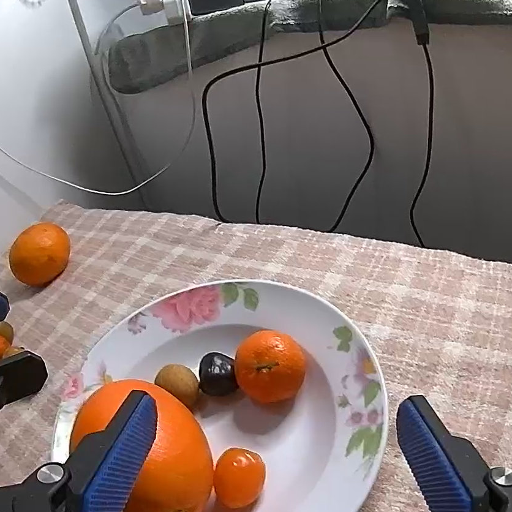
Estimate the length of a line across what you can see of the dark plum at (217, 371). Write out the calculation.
True span ≈ 2.5 cm
Edge pixels: (216, 352), (219, 397)
Apparent span = sqrt((219 - 216)^2 + (397 - 352)^2) = 45 px
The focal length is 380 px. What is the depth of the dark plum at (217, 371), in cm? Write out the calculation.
Distance = focal length * true span / apparent span = 380 * 2.5 / 45 = 21.1 cm
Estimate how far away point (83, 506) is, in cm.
6.6
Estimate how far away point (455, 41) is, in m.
0.25
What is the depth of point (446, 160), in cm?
33.8
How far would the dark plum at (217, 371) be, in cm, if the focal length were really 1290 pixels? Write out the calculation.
Distance = focal length * true span / apparent span = 1290 * 2.5 / 45 = 71.7 cm
